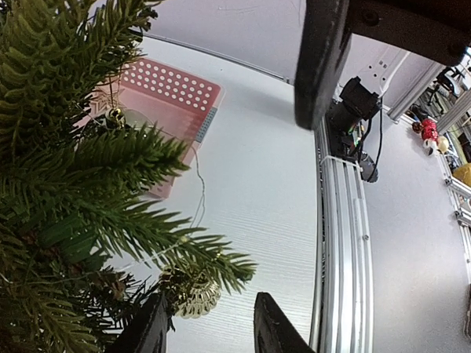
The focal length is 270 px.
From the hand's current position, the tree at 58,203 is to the left.
